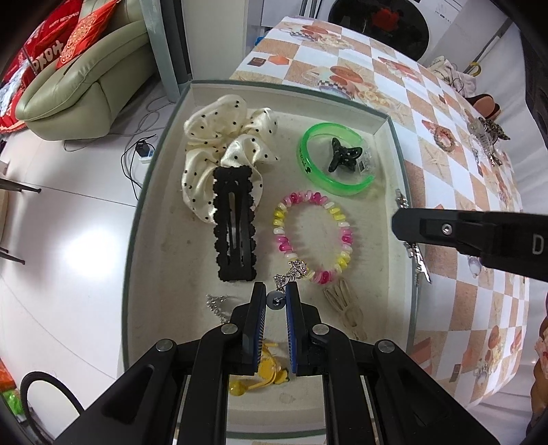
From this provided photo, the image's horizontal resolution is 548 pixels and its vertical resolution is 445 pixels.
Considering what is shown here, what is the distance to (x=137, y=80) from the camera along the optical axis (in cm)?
62.3

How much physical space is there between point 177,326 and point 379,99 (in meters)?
0.359

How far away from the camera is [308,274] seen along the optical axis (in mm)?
150

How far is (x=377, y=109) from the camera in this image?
0.745 ft

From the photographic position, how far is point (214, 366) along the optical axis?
58mm

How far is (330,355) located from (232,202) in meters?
0.114

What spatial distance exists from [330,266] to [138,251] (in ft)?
0.472

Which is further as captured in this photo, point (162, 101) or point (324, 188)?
point (162, 101)

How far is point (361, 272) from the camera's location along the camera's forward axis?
6.54 inches

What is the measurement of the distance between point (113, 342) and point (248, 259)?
2.870 feet

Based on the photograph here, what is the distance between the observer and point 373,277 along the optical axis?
16.7cm

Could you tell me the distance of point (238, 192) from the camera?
14.2 cm

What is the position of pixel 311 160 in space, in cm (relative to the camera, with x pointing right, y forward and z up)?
(2.9, 16.9, 6.2)

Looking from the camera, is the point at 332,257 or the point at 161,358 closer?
the point at 161,358

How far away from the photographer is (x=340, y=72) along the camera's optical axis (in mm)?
239

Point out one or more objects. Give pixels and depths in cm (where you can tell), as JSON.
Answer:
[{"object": "black snap clip", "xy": [235, 226], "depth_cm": 14.6}, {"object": "chain", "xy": [276, 301]}]

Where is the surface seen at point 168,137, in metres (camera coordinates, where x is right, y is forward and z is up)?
(-0.088, 0.143, 0.079)

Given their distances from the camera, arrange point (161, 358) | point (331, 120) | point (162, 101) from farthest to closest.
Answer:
point (162, 101) → point (331, 120) → point (161, 358)
